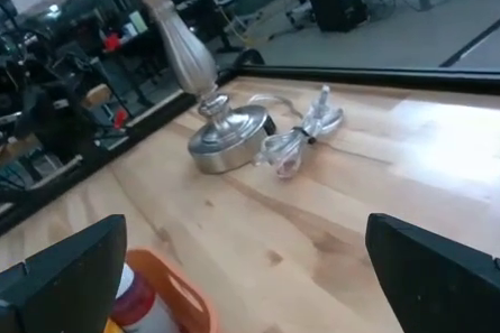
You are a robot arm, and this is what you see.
Q: How far left or right of the fingertips is the bottle at 141,315? Give it in cm.
A: left 6.6
Q: In the end effector frame, what up/down move lines me up with the bottle at 141,315? Give it in cm.
A: down 12.5
